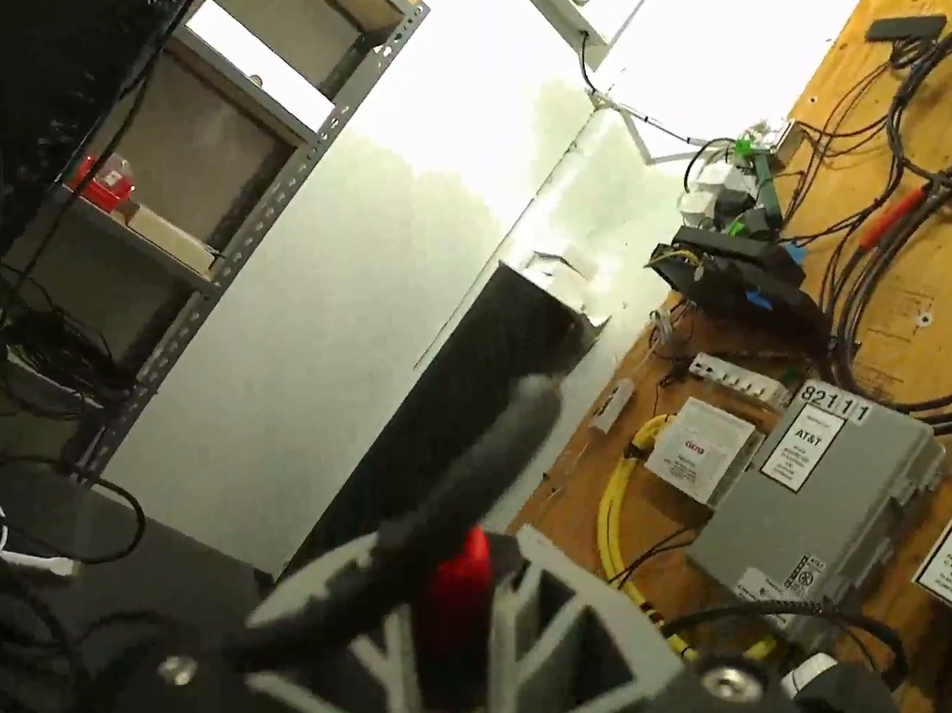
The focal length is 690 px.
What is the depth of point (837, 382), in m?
1.218
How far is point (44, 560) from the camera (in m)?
0.422
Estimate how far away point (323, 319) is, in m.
1.858
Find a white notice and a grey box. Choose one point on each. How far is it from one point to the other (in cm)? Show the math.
White notice: at (814, 429), depth ~ 106.3 cm
Grey box: at (839, 478), depth ~ 99.0 cm
Difference in the image plane ~ 6.5 cm
Depth difference = 106.3 - 99.0 = 7.3 cm
Distance = sqrt(difference in the image plane**2 + depth difference**2) = sqrt(6.5**2 + 7.3**2) = 9.8 cm
